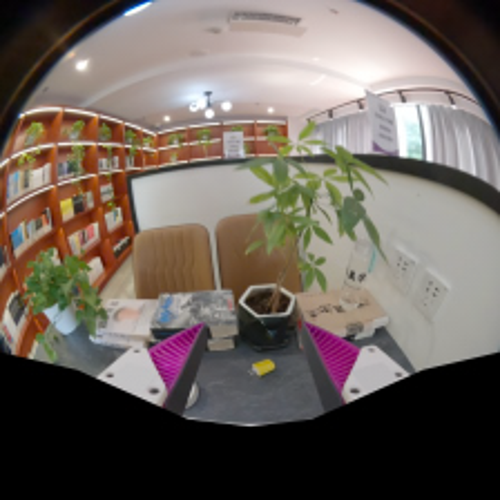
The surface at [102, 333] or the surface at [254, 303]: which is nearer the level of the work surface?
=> the surface at [102, 333]
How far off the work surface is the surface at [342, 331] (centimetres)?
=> 4.3 centimetres
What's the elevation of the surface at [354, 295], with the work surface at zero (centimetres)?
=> 8.8 centimetres
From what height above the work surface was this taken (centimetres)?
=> 40.1 centimetres
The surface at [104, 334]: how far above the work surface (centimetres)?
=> 2.9 centimetres
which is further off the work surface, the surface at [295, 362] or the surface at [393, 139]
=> the surface at [393, 139]
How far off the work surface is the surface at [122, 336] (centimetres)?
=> 3.3 centimetres
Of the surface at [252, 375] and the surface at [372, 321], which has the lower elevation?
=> the surface at [252, 375]
